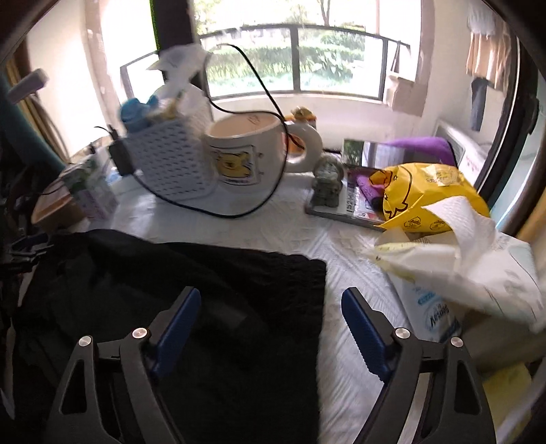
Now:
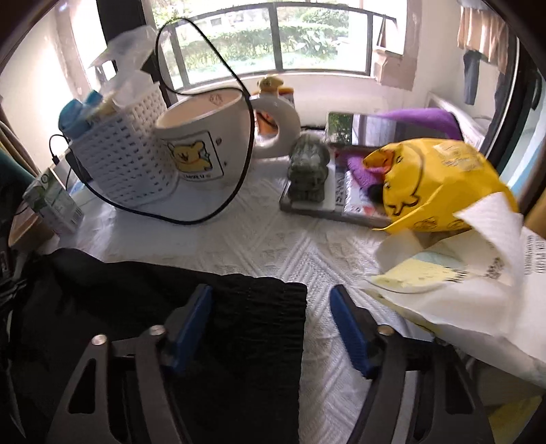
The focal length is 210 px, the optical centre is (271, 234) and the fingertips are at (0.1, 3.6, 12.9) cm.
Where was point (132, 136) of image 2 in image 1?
[188, 140]
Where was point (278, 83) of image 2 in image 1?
[307, 113]
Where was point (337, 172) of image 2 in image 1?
[348, 187]
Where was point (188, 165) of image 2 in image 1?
[231, 171]
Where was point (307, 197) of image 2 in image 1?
[325, 204]
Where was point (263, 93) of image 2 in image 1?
[296, 120]
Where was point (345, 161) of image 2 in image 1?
[355, 179]
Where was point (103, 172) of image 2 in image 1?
[152, 166]
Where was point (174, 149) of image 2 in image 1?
[222, 156]
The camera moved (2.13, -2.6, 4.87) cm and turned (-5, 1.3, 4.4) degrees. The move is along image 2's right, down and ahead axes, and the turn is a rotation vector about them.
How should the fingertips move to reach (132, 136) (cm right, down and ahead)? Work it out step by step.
In image 1: (188, 140)
Lens distortion: too large to triangulate
Estimated depth ~ 14.8 cm
Right of the camera ~ -12.8 cm
Down from the camera ~ -9.1 cm
From the fingertips = (right, down, depth) - fingertips = (-12.8, -9.1, 14.8) - (0.1, 3.6, 12.9) = (-12.9, -12.7, 1.9) cm
Would closing now pinch that exact spot? no
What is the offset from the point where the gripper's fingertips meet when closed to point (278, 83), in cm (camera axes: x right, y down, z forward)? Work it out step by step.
In image 1: (307, 113)
Lens distortion: too large to triangulate
Estimated depth ~ 16.0 cm
Right of the camera ~ 0.7 cm
Down from the camera ~ -14.1 cm
From the fingertips = (right, down, depth) - fingertips = (0.7, -14.1, 16.0) - (0.1, 3.6, 12.9) = (0.6, -17.7, 3.1) cm
Would closing now pinch that exact spot? no
